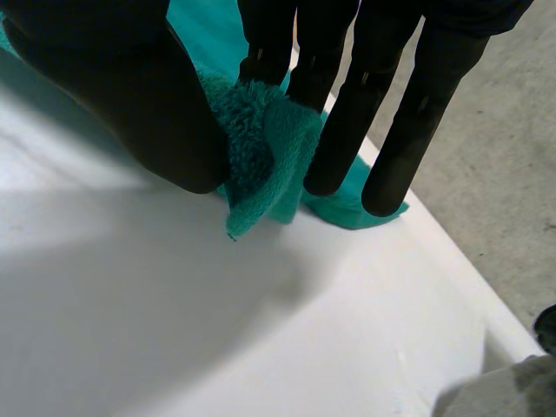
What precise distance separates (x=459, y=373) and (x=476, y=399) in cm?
5.4

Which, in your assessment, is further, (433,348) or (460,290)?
(460,290)

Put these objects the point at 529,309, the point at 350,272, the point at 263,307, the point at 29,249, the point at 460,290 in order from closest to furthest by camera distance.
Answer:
the point at 29,249 < the point at 263,307 < the point at 350,272 < the point at 460,290 < the point at 529,309

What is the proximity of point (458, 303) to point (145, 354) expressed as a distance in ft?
0.961

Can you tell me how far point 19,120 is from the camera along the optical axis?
0.447ft

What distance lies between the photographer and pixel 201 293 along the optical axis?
140mm

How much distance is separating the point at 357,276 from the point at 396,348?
46 millimetres

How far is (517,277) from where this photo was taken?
1.510ft

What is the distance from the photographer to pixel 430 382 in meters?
0.197

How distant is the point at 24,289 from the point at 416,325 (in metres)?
0.218

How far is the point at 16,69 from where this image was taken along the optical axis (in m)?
0.149

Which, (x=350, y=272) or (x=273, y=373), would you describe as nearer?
(x=273, y=373)

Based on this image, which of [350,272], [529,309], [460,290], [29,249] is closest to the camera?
[29,249]

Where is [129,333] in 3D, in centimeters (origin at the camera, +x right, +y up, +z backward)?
(-4.9, -4.3, -11.4)

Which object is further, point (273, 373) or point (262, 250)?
point (262, 250)

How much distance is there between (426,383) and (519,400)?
1.70 inches

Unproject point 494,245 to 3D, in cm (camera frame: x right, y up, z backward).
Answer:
(30.7, -5.5, -47.3)

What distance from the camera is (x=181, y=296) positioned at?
0.134 metres

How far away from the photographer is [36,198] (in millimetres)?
122

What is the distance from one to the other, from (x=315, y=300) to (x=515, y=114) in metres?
0.441

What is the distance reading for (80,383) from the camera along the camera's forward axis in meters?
0.097

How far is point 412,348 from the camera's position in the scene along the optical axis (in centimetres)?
20.7

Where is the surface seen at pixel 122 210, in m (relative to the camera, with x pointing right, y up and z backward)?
(-0.063, -0.002, -0.140)
